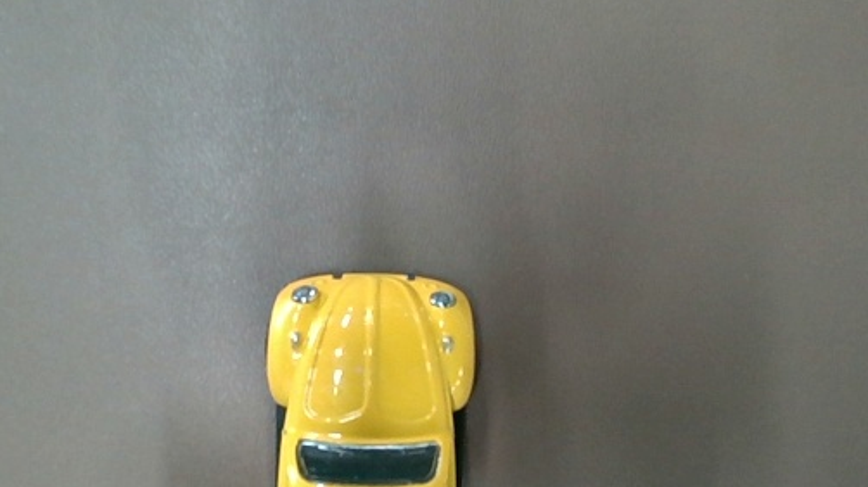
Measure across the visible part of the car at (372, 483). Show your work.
True size ~ 3.7 cm
Opposite edges: (277, 483), (455, 483)
Apparent size = 455 - 277 = 178 px
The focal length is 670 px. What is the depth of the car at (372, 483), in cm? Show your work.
Distance = focal length * true size / apparent size = 670 * 3.7 / 178 = 13.9 cm
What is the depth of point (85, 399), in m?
0.169
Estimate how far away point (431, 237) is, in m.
0.168
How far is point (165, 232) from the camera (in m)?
0.167
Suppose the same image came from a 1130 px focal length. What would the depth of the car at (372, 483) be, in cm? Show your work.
Distance = focal length * true size / apparent size = 1130 * 3.7 / 178 = 23.5 cm
